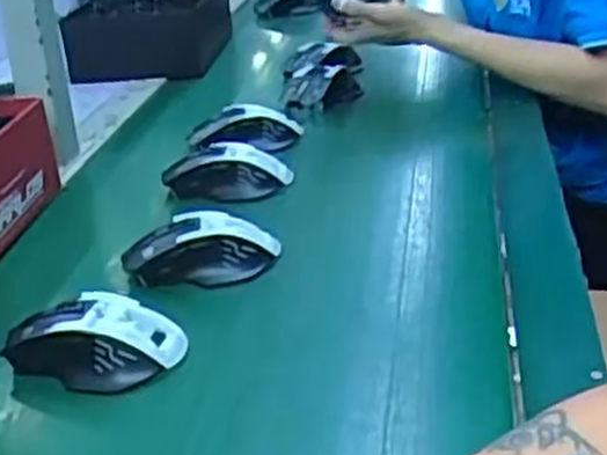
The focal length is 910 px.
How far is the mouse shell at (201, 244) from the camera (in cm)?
68.0
